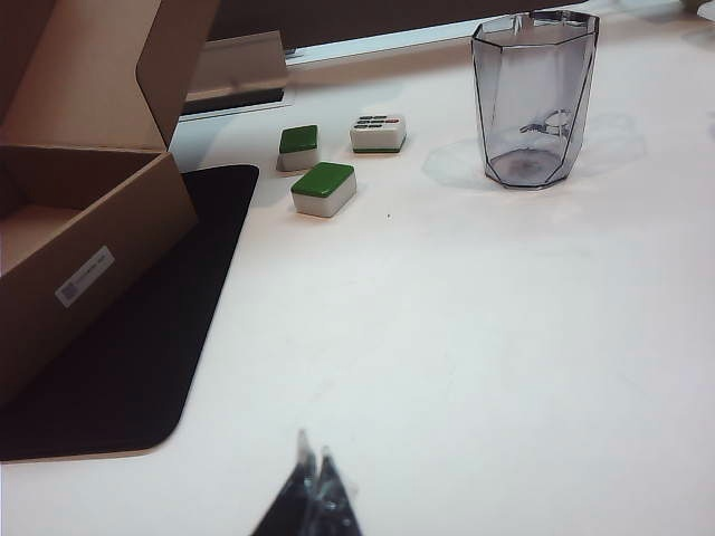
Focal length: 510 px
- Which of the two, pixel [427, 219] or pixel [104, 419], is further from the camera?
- Pixel [427, 219]
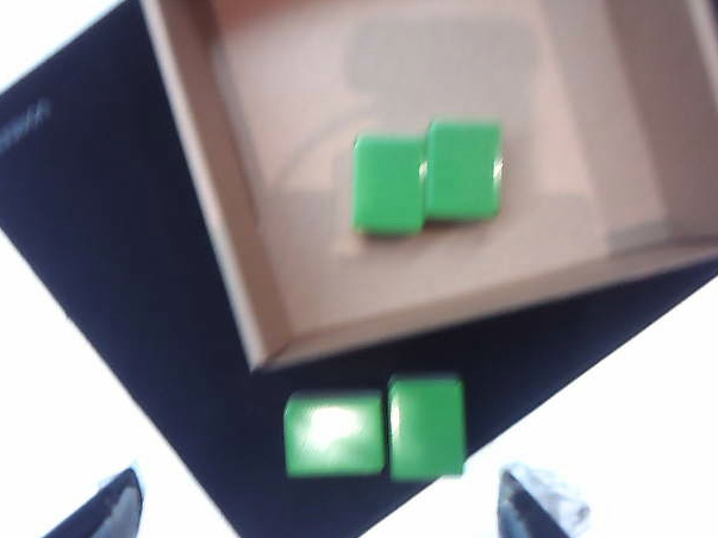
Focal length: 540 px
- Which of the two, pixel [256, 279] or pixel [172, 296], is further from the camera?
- Pixel [172, 296]
